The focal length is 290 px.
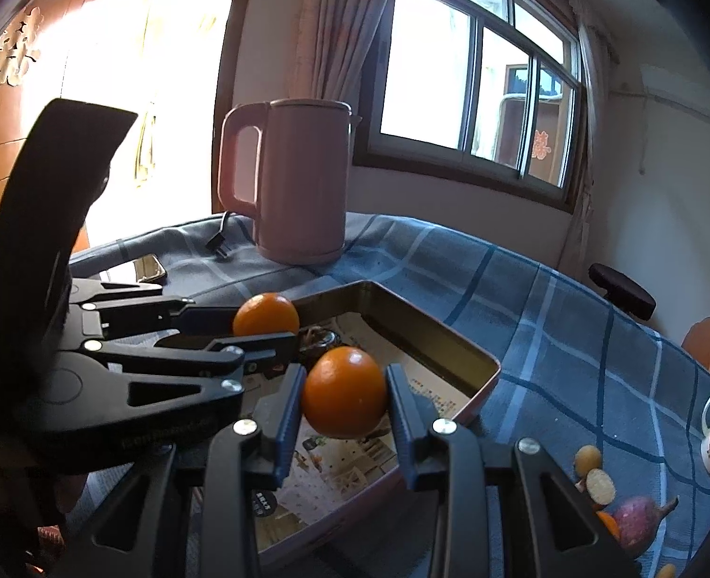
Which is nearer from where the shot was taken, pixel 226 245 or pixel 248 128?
pixel 248 128

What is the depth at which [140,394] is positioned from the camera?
6.7 cm

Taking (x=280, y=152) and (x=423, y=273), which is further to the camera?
(x=423, y=273)

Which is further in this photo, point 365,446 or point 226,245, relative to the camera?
point 226,245

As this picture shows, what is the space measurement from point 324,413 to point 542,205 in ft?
6.889

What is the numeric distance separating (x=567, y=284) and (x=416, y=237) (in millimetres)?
241

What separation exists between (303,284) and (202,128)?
105.4cm

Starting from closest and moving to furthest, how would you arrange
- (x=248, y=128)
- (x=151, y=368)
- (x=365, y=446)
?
(x=151, y=368) < (x=365, y=446) < (x=248, y=128)

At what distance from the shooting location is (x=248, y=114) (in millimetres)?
320

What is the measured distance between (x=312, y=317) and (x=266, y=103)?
295 mm

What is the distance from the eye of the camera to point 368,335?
0.877 ft

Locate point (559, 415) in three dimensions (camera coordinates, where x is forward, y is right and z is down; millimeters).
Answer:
(190, 183, 109)

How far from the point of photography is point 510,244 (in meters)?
1.669

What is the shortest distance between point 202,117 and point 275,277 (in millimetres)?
1070

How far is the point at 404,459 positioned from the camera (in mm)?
73

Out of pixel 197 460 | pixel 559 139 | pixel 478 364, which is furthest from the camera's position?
pixel 559 139

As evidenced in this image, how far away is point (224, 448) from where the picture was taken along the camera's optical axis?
64 millimetres

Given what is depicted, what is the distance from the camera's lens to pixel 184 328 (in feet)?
0.456

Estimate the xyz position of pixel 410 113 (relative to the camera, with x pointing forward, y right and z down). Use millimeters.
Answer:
(1164, 269, -824)

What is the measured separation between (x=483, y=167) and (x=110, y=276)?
1.657m

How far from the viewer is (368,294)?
0.273 meters

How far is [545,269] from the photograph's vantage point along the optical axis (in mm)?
350

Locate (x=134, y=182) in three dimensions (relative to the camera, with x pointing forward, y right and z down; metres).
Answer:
(1.174, -1.207, -0.605)
